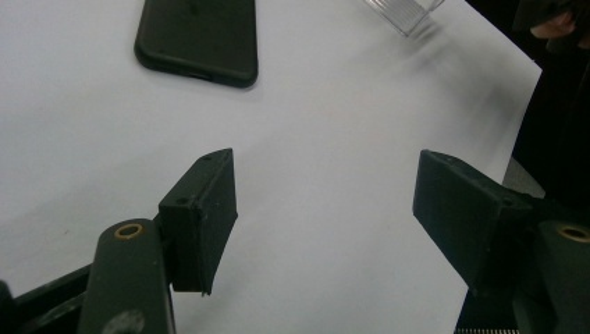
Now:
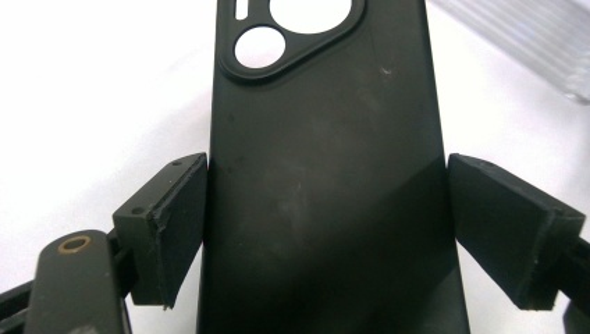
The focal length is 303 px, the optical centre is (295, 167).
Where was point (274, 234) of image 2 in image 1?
out of view
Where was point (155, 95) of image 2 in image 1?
out of view
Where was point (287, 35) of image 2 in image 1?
out of view
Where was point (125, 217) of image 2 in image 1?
on the gripper
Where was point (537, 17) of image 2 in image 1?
out of view
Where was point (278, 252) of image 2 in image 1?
out of view
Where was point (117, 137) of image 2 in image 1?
out of view
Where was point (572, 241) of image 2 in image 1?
on the gripper
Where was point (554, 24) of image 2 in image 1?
out of view
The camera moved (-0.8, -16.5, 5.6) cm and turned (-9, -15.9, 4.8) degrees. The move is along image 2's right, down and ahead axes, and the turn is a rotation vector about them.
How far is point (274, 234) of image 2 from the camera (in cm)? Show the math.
Same point in image 1: out of view, so can't triangulate
Estimated depth ≈ 9.3 cm
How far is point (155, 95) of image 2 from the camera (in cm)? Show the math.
Same point in image 1: out of view, so can't triangulate
Estimated depth ≈ 17.6 cm
